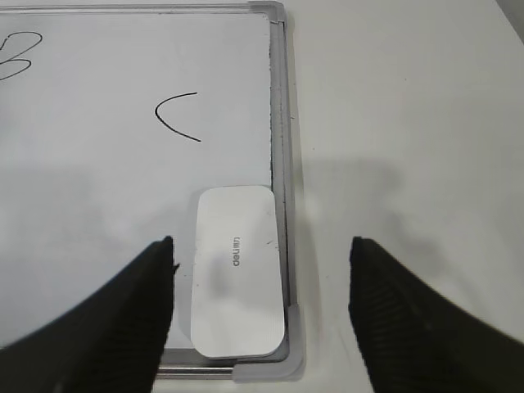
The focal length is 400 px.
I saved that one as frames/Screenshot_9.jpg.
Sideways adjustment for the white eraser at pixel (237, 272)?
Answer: left: 0.6 inches
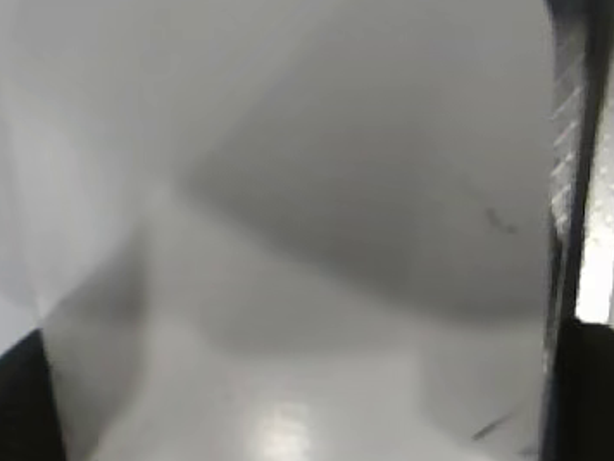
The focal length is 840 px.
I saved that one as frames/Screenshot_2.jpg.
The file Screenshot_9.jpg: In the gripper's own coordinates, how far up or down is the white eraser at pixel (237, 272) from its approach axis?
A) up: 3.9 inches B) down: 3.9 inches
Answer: B
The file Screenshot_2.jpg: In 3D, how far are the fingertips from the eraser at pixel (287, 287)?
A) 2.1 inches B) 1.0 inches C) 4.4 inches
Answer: B
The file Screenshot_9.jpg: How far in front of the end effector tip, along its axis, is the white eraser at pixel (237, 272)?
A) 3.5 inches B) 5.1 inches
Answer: B
